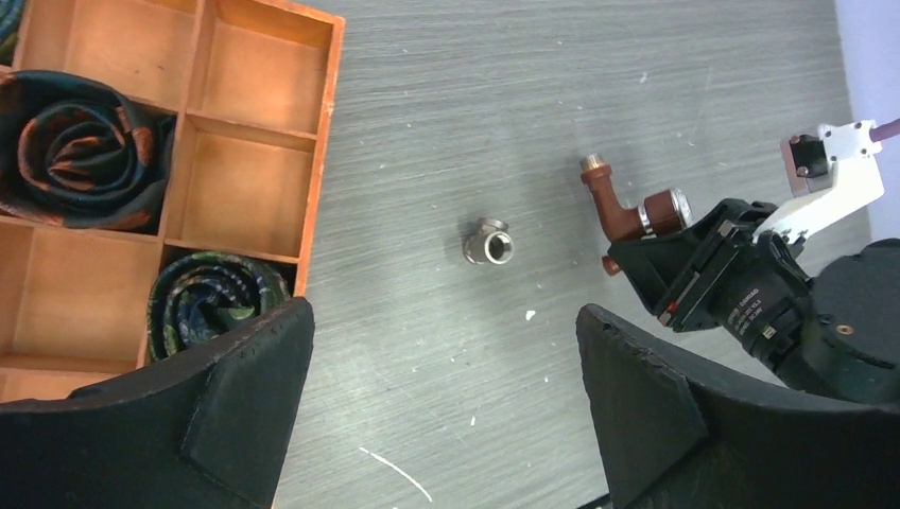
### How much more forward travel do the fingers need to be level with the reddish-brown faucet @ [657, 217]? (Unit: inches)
7.2 in

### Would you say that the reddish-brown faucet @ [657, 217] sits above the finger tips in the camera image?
yes

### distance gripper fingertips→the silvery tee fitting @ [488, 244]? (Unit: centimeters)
21.1 cm

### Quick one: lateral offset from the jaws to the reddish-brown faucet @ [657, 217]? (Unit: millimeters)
172 mm right

